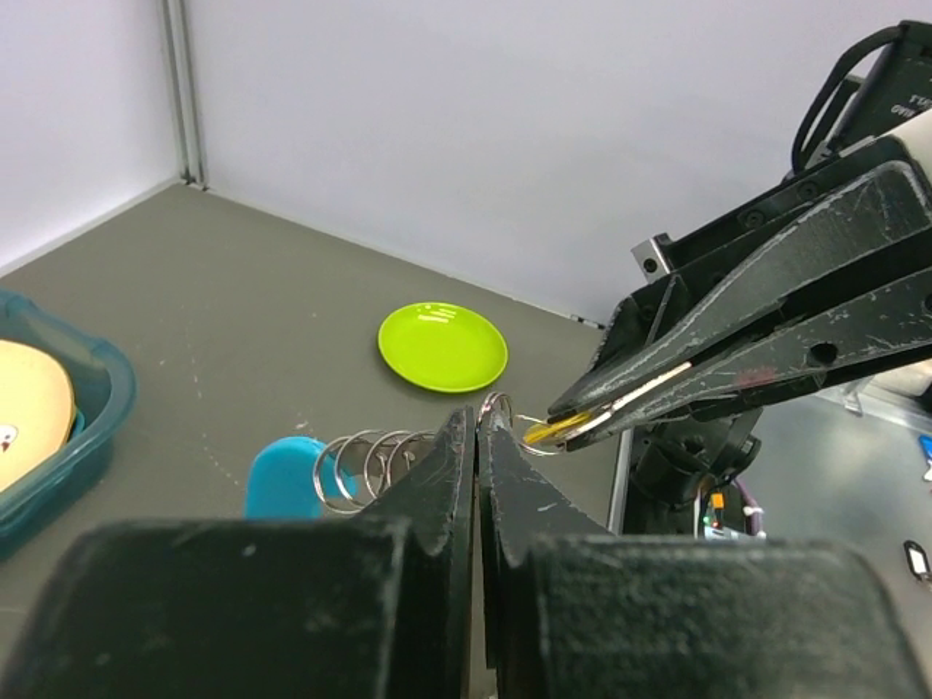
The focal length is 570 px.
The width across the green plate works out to 0.151m.
